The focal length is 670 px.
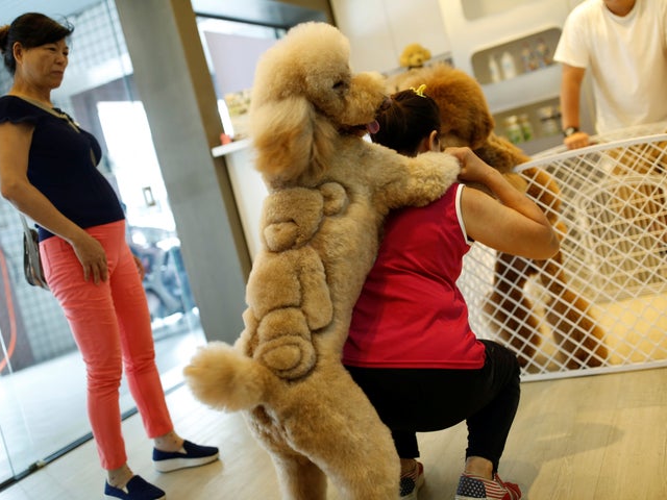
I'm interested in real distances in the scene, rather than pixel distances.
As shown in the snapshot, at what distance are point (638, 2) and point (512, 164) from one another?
3.86 feet

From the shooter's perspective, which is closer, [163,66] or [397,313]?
[397,313]

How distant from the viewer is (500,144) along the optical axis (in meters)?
2.07

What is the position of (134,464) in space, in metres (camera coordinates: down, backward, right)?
(0.73, -2.28, -0.68)

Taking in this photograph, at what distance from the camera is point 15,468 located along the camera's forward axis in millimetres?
2449

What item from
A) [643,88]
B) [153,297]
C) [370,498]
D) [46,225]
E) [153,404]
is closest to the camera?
[370,498]

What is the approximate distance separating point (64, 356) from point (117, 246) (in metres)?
1.26

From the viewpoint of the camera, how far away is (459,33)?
3.85m

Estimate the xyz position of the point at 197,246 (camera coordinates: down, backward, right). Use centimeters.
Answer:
(-2, -322, -65)

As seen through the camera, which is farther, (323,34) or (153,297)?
(153,297)

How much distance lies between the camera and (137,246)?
11.4ft

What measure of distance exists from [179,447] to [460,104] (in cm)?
135

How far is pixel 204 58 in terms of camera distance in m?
3.12

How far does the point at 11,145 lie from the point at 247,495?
1.11 metres

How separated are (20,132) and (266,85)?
928 mm

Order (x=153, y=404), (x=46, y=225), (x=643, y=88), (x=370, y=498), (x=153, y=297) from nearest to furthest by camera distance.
(x=370, y=498) → (x=46, y=225) → (x=153, y=404) → (x=643, y=88) → (x=153, y=297)

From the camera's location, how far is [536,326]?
2.22m

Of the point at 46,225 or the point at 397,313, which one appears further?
the point at 46,225

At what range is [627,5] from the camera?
2695 millimetres

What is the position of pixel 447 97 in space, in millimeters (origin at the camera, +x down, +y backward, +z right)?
(-440, -1939, 329)

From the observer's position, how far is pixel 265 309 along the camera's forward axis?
1.13 m

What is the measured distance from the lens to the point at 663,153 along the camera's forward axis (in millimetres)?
2176

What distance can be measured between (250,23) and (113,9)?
3.14 ft
